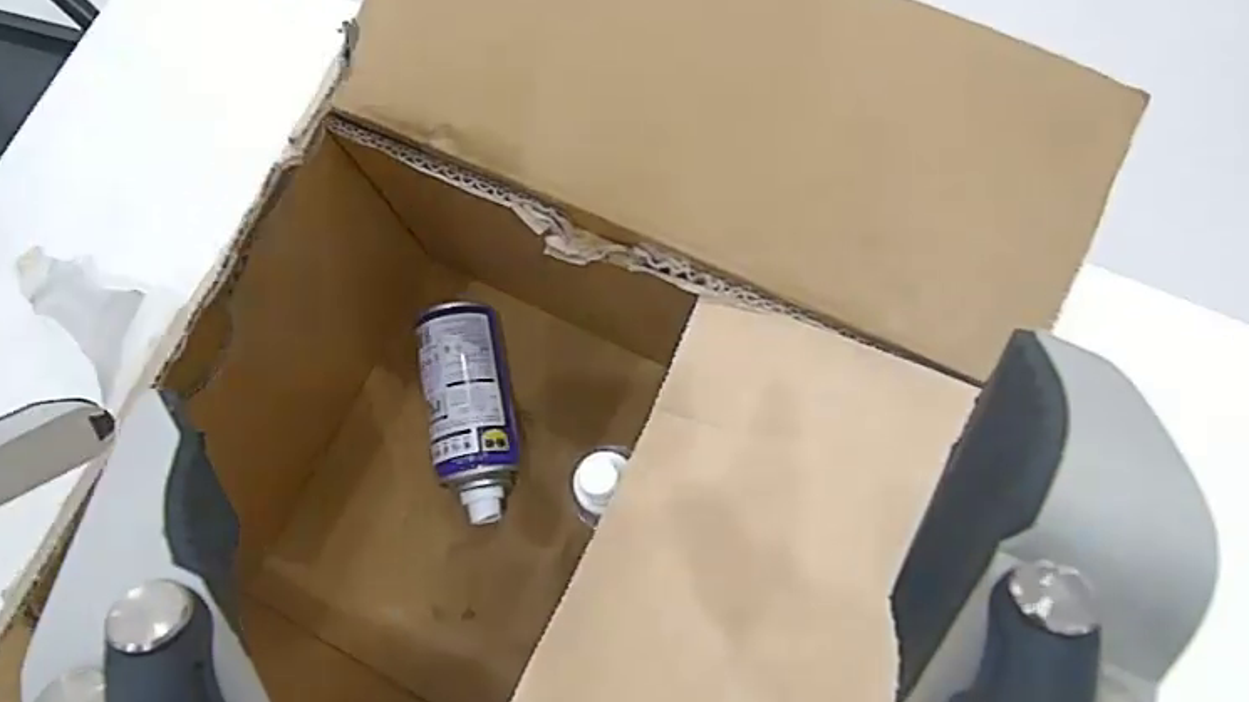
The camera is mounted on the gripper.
The spray can has a width of 1.8 in.
Tip to tip, the spray can measures about 4.8 in.
The picture puts the crumpled white strip at a depth of 20.6 in.
Seen from the camera, the brown cardboard box lies at a depth of 12.5 in.
